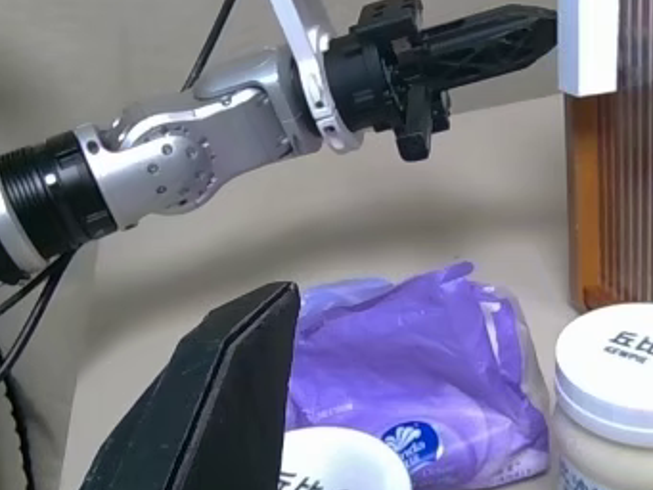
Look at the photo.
The range from the camera to pixel [249, 423] is 0.09 m.
Looking through the camera, pixel [117, 303] is about 0.45 m away.
The picture puts pixel [525, 400] at a depth of 0.28 m.
